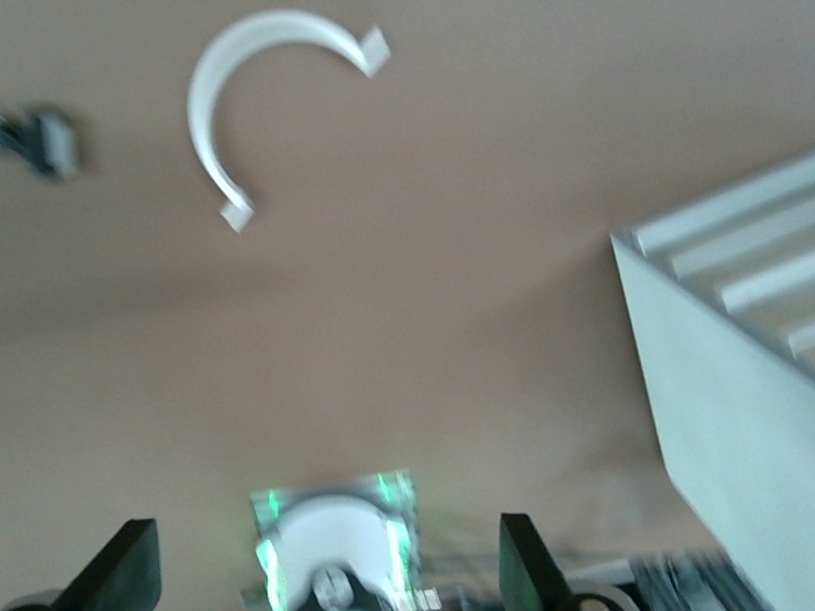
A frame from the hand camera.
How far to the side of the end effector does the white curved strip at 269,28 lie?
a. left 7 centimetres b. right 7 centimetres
a.
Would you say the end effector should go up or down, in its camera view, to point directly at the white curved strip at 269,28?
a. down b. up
b.
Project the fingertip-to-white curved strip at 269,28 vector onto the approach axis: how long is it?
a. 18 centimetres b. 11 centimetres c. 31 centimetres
c.
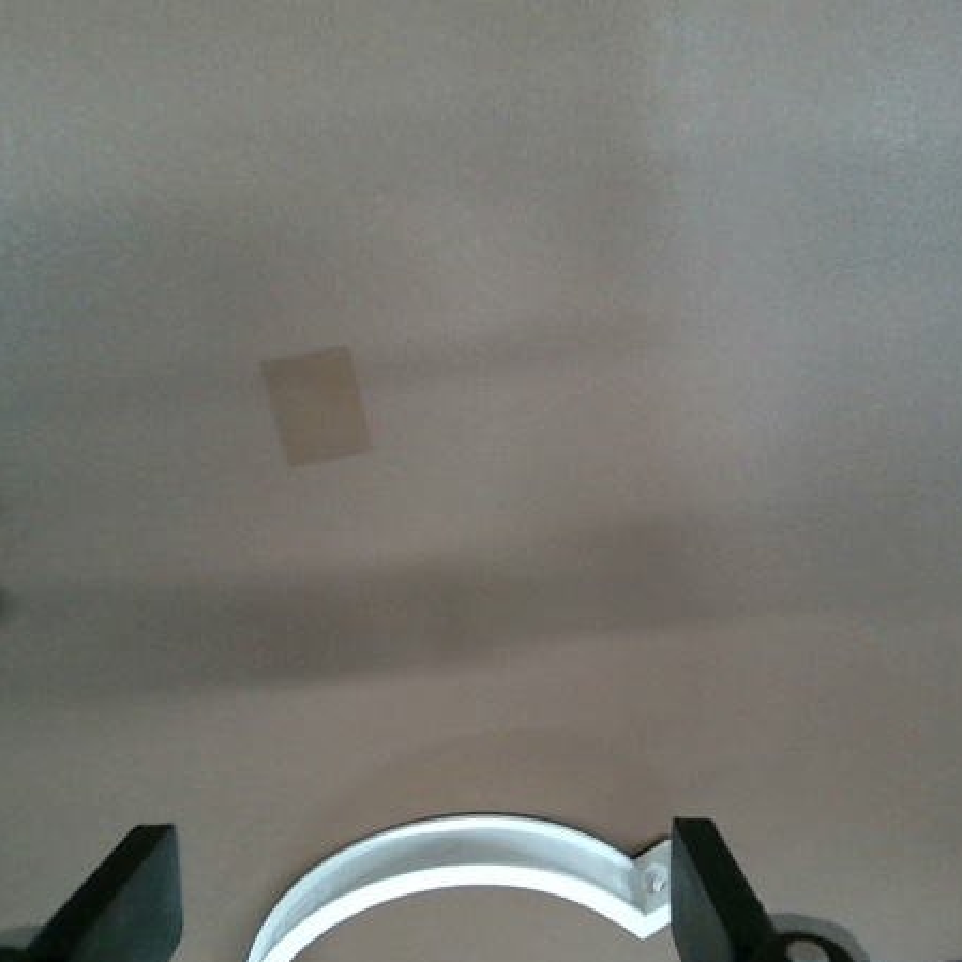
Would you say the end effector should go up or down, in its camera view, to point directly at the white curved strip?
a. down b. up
a.
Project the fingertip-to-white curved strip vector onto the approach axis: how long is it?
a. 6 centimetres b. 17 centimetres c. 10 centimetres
c.
